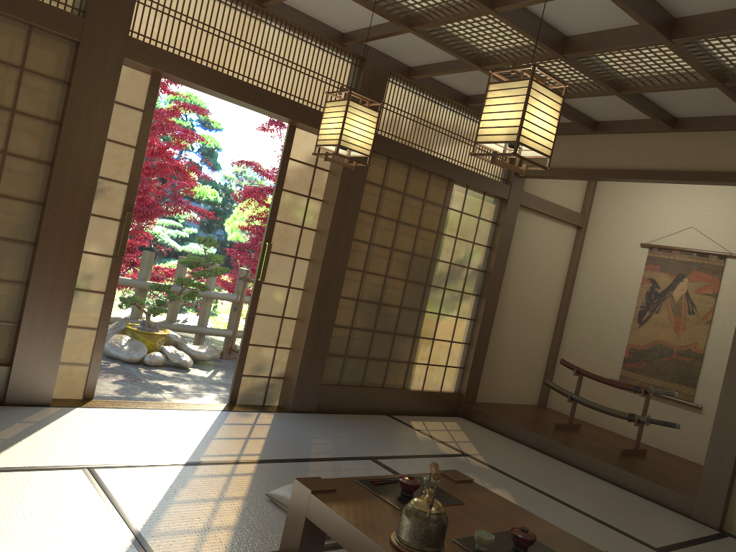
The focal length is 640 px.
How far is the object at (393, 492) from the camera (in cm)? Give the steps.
Edges: (357, 479), (463, 503)
Physical size ≈ 48.3 cm
Apparent size = √((463 − 357)² + (503 − 479)²) = 109 px
Distance = focal length × physical size ÷ apparent size = 640 × 48.3 ÷ 109 = 283.6 cm
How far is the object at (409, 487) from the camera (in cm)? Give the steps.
Edges: (398, 481), (421, 481)
Physical size ≈ 10.0 cm
Apparent size = 421 − 398 = 23 px
Distance = focal length × physical size ÷ apparent size = 640 × 10.0 ÷ 23 = 278.3 cm
